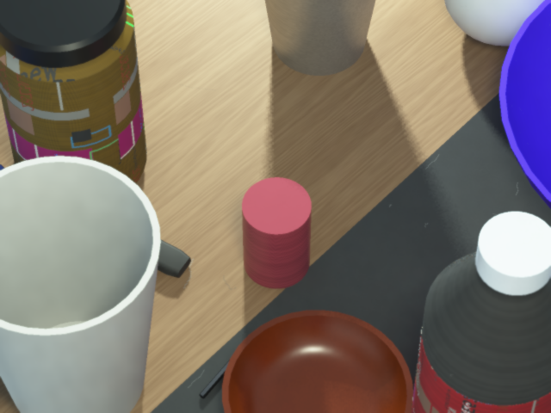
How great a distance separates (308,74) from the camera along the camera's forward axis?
0.955 meters

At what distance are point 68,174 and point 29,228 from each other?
3.8 cm

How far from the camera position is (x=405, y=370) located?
83.0 centimetres

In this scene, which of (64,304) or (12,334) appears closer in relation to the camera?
(12,334)

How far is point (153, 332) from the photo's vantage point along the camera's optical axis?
34.02 inches

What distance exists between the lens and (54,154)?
860 millimetres

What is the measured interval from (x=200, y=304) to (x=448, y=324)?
0.192 meters

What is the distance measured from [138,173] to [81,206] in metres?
0.106

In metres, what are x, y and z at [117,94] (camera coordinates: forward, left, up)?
(0.840, 0.074, 0.053)

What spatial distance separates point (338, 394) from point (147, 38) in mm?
243

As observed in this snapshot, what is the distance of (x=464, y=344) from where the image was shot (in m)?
0.709

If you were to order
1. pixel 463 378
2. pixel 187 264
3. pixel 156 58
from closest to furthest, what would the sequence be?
pixel 463 378 < pixel 187 264 < pixel 156 58

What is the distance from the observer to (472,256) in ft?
2.354

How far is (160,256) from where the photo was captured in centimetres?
88.1

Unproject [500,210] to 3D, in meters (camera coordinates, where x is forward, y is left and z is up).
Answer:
(0.903, -0.113, -0.002)

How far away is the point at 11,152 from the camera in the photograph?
3.039 ft

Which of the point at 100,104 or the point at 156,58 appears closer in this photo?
the point at 100,104

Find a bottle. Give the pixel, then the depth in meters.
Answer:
[490, 325], 0.700 meters
